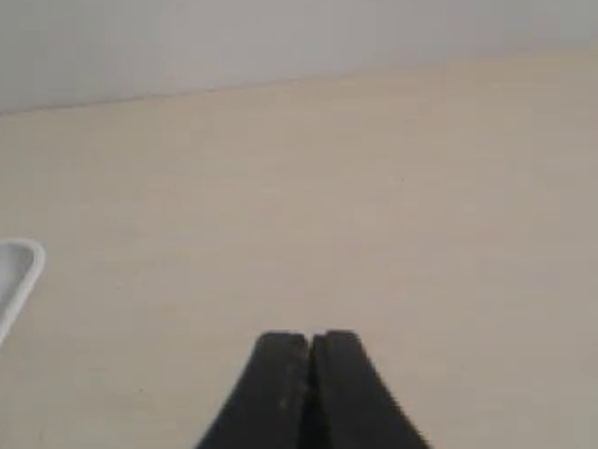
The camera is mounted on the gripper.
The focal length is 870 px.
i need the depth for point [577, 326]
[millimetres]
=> Depth: 406 millimetres.
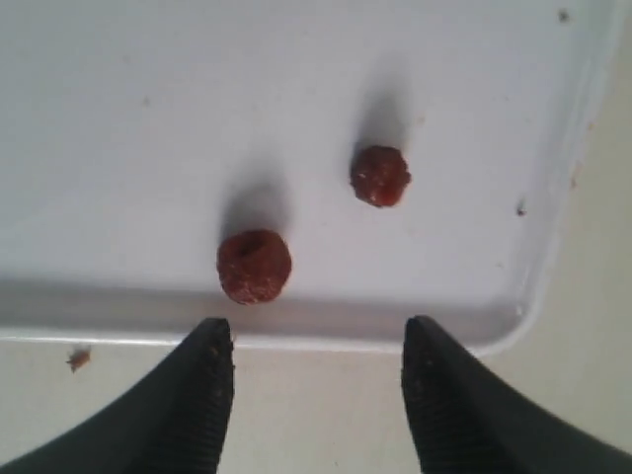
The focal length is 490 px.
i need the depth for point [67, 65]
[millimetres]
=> Depth: 165 millimetres.
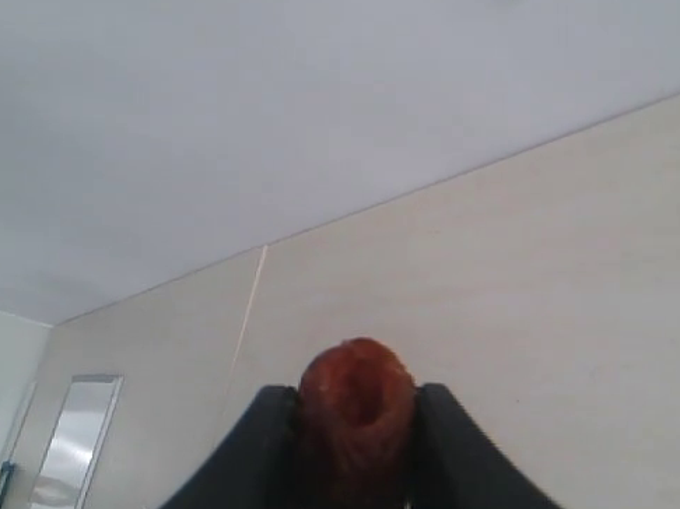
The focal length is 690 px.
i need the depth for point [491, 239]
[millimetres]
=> Depth: 470 millimetres.
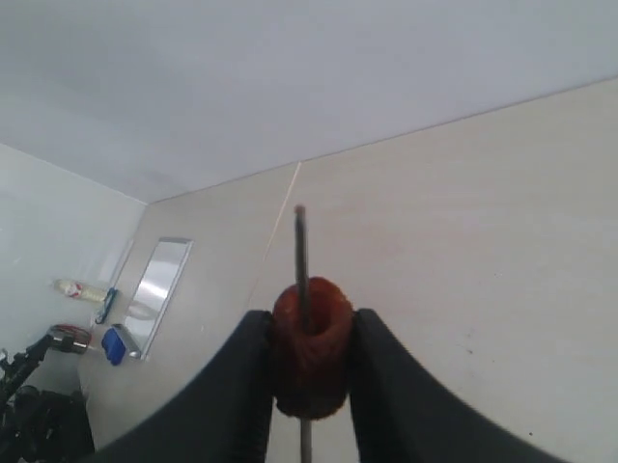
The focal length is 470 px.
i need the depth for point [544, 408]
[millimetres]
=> Depth: 306 millimetres.
